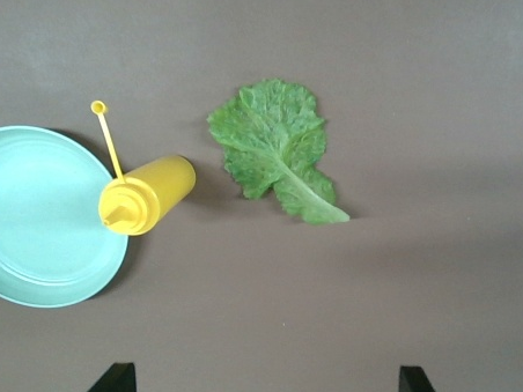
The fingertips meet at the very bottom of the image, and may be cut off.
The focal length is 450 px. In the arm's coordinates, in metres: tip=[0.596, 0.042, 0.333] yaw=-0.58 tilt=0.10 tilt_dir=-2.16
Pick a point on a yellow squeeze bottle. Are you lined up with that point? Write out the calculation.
Yellow squeeze bottle: pixel (138, 199)
Going straight down, the gripper lands at: (288, 206)
Gap right in the image ≈ -0.110 m
Gap up in the image ≈ 0.033 m
Image right, in the arm's axes = (cos(yaw), sin(yaw)) = (cos(-0.58), sin(-0.58)) = (0.836, -0.548)
Image up, in the arm's axes = (-sin(yaw), cos(yaw)) = (0.548, 0.836)
Move = gap right * image right + gap up * image up = -0.110 * (0.836, -0.548) + 0.033 * (0.548, 0.836) = (-0.074, 0.088) m
Goal = tip + move = (0.596, 0.042) + (-0.074, 0.088) = (0.522, 0.130) m
Length of the move = sqrt((-0.074)^2 + 0.088^2) = 0.115 m
Lined up (within 0.02 m)? 0.115 >= 0.02, so no
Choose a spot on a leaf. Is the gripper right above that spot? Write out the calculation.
Leaf: pixel (269, 130)
Going straight down, the gripper lands at: (288, 206)
Gap right in the image ≈ -0.017 m
Gap up in the image ≈ 0.079 m
Image right, in the arm's axes = (cos(yaw), sin(yaw)) = (cos(-0.58), sin(-0.58)) = (0.836, -0.548)
Image up, in the arm's axes = (-sin(yaw), cos(yaw)) = (0.548, 0.836)
Move = gap right * image right + gap up * image up = -0.017 * (0.836, -0.548) + 0.079 * (0.548, 0.836) = (0.029, 0.075) m
Goal = tip + move = (0.596, 0.042) + (0.029, 0.075) = (0.625, 0.117) m
Length of the move = sqrt(0.029^2 + 0.075^2) = 0.080 m
Lined up (within 0.02 m)? 0.080 >= 0.02, so no
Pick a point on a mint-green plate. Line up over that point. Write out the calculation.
Mint-green plate: pixel (19, 189)
Going straight down, the gripper lands at: (288, 206)
Gap right in the image ≈ -0.290 m
Gap up in the image ≈ 0.021 m
Image right, in the arm's axes = (cos(yaw), sin(yaw)) = (cos(-0.58), sin(-0.58)) = (0.836, -0.548)
Image up, in the arm's axes = (-sin(yaw), cos(yaw)) = (0.548, 0.836)
Move = gap right * image right + gap up * image up = -0.290 * (0.836, -0.548) + 0.021 * (0.548, 0.836) = (-0.231, 0.176) m
Goal = tip + move = (0.596, 0.042) + (-0.231, 0.176) = (0.365, 0.218) m
Length of the move = sqrt((-0.231)^2 + 0.176^2) = 0.290 m
Lined up to begin with (within 0.02 m)? 0.290 >= 0.02, so no
